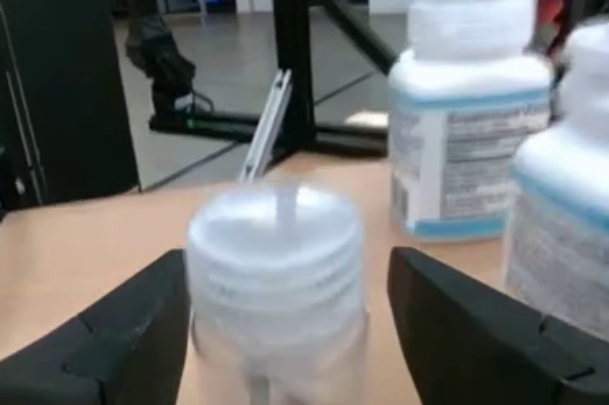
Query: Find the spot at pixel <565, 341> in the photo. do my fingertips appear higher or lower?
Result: Higher.
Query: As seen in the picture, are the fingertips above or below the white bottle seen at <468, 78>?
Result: Below.
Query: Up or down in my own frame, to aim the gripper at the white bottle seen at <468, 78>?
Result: Up.
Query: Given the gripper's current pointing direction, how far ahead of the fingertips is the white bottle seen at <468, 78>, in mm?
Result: 72 mm.
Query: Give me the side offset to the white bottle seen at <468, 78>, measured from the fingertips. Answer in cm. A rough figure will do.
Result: Right by 6 cm.
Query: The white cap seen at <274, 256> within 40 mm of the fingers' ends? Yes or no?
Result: Yes.
